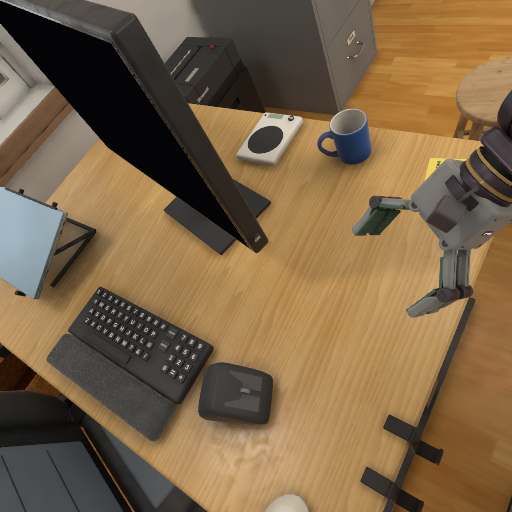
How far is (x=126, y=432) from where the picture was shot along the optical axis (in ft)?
2.676

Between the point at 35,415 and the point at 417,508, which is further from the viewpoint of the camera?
the point at 35,415

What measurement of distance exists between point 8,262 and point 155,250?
372 millimetres

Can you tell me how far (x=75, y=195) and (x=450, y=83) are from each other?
5.682 feet

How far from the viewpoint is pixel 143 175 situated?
121.4 cm

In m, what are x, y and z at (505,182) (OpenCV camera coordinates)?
(0.237, -0.070, 0.405)

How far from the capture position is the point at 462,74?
6.550ft

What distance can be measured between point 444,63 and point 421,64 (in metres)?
0.107

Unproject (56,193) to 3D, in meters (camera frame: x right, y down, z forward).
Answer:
(-0.617, -0.193, 1.320)

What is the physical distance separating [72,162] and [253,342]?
51.73 inches

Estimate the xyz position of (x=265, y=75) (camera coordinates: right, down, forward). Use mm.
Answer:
(48, -917, 2168)

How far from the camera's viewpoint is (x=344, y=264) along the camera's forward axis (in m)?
0.840

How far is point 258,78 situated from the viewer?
87.17 inches

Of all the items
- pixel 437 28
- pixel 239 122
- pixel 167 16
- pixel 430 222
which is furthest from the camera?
pixel 437 28

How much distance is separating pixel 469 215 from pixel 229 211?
346 mm

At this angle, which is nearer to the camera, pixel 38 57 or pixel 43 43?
pixel 43 43

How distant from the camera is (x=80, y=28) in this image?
481mm

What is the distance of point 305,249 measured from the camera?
891 millimetres

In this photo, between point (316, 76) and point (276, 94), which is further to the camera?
point (276, 94)

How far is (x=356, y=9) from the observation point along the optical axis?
1975mm

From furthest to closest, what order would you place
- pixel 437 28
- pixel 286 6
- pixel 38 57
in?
pixel 437 28 > pixel 286 6 > pixel 38 57

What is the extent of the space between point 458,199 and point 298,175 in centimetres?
60.9

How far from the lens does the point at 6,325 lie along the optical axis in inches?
42.84
